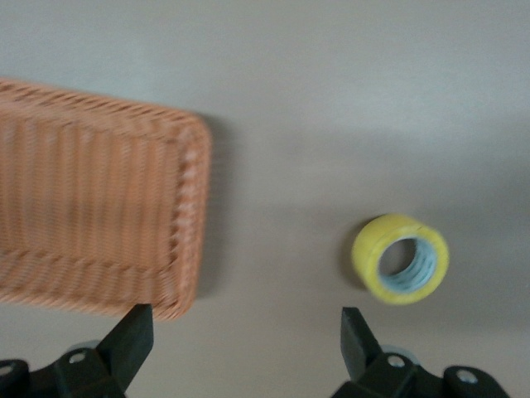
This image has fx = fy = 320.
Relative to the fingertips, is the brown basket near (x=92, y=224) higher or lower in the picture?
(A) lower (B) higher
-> B
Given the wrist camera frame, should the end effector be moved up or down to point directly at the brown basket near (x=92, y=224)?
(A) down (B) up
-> B
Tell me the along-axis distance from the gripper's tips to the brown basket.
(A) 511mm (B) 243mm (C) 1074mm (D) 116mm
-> B
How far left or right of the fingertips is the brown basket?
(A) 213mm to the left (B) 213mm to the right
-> A
